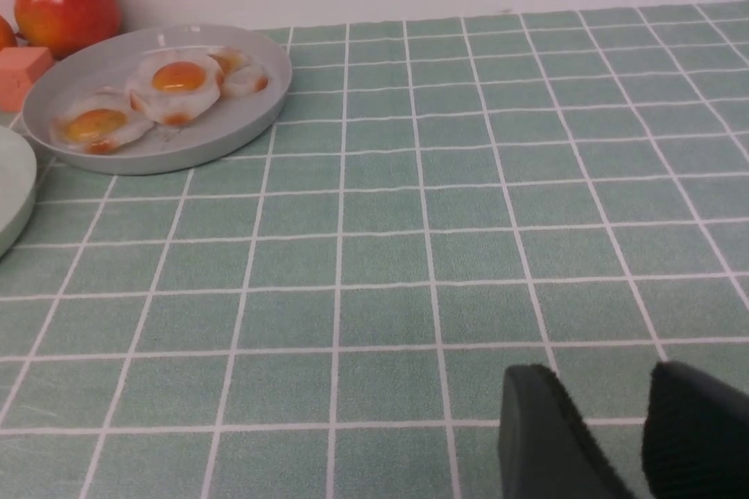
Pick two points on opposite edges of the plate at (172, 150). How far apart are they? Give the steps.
Physical size ~ 18.1 cm
Opposite edges: (23, 113), (288, 88)
Size in pixels = sqrt((288 - 23)**2 + (113 - 88)**2) = 266 px
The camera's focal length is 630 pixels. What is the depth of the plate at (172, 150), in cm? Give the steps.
Depth = focal length * physical size / size in pixels = 630 * 18.1 / 266 = 42.9 cm
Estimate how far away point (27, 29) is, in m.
0.47
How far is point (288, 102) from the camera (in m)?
0.45
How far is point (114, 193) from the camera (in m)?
0.39
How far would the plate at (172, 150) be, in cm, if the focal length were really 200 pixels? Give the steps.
Depth = focal length * physical size / size in pixels = 200 * 18.1 / 266 = 13.6 cm
